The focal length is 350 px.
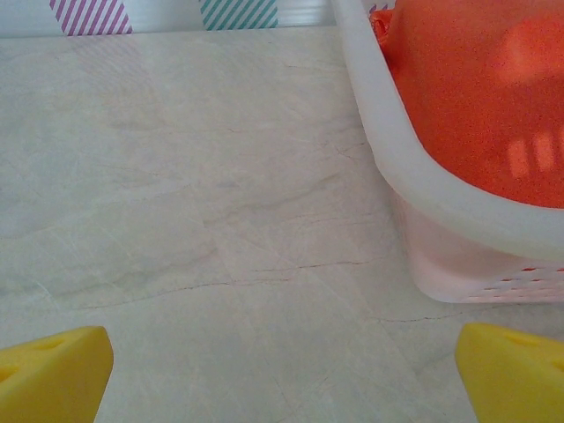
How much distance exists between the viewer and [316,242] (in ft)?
0.655

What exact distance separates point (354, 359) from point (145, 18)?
0.430 metres

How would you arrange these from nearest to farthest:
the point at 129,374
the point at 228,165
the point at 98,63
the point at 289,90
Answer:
the point at 129,374 → the point at 228,165 → the point at 289,90 → the point at 98,63

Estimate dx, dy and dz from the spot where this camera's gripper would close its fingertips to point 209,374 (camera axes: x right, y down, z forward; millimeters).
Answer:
(-33, 39, 64)

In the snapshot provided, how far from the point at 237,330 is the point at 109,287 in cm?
7.7

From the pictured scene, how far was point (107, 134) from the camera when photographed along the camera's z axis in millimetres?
282

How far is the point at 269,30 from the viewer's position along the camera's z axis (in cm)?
39.2

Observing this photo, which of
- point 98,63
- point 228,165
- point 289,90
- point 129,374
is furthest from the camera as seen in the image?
point 98,63

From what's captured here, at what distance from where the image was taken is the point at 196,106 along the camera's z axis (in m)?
0.300

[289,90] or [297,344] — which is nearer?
[297,344]

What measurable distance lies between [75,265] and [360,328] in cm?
16.3

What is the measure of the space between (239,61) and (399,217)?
0.782 feet

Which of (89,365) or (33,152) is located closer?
(89,365)

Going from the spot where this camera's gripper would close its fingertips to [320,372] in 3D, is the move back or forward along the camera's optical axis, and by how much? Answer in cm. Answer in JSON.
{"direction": "forward", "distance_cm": 6.2}

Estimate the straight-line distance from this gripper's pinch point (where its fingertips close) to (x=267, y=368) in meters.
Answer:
0.074

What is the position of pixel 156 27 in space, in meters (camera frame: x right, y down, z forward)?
(-0.145, -0.222, 0.411)

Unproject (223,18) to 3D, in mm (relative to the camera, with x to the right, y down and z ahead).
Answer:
(-63, -227, 400)

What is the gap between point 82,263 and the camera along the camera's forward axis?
20.0 centimetres

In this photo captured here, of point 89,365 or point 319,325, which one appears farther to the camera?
point 319,325

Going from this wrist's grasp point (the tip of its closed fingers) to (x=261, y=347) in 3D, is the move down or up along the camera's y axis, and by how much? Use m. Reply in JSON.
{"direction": "down", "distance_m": 0.029}

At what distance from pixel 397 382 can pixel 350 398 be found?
22 mm

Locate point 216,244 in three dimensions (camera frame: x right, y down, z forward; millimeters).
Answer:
(-36, 19, 204)

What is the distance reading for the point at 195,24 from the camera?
1.335 feet

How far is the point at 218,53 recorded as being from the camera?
0.363 metres

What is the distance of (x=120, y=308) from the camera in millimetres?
181

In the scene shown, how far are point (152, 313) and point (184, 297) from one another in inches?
0.69

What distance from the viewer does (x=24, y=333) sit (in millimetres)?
175
